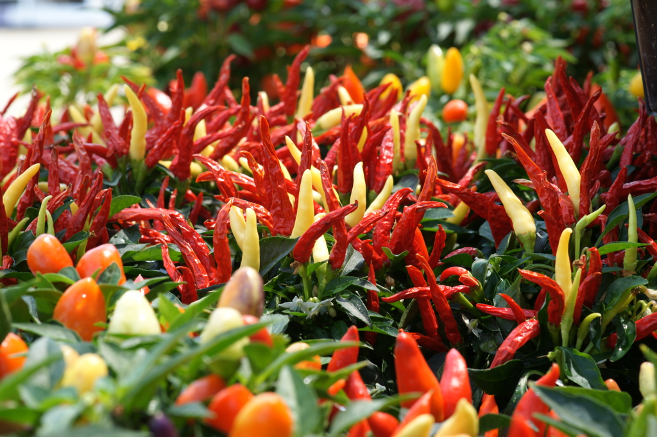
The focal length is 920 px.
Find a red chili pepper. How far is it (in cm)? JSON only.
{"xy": [274, 185], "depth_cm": 45.7}
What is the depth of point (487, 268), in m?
0.464
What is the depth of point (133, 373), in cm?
32.9
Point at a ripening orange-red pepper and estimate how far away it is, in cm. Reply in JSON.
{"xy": [416, 374], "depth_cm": 38.0}
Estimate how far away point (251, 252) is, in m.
0.435
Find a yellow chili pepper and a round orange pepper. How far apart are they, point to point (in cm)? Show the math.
Yellow chili pepper: at (566, 169), depth ≈ 46.3 cm
Round orange pepper: at (82, 308), depth ≈ 38.1 cm
Difference in the image plane ≈ 23.1 cm
Depth difference = 46.3 − 38.1 = 8.2 cm
Straight-line distance = √(difference in the image plane² + depth difference²) = √(23.1² + 8.2²) = 24.5 cm
